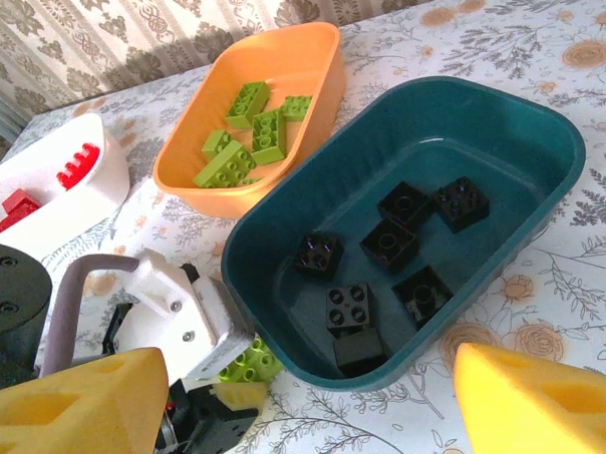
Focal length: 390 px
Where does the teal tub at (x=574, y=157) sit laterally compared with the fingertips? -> Seen from the wrist camera, the teal tub is offset from the fingertips by 17 cm right.
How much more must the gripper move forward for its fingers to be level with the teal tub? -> Along the tool axis, the teal tub sits beyond the tool tip by 17 cm.
